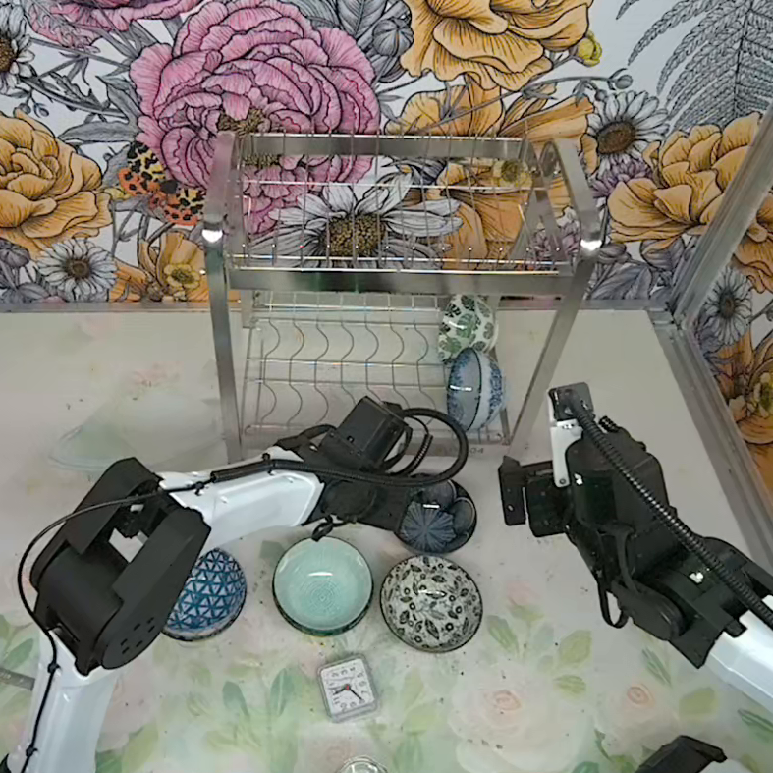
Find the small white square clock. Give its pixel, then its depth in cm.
(349, 690), 82.6 cm
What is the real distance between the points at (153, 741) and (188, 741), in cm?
3.7
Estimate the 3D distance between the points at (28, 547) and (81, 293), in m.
0.795
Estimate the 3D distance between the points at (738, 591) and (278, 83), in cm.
76.9
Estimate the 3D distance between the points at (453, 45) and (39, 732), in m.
0.876
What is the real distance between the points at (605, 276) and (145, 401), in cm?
77.8
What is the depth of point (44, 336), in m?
1.195
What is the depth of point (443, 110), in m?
1.006
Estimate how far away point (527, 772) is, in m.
0.798
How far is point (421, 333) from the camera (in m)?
1.148
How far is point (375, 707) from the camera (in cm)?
82.4
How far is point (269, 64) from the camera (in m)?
0.951
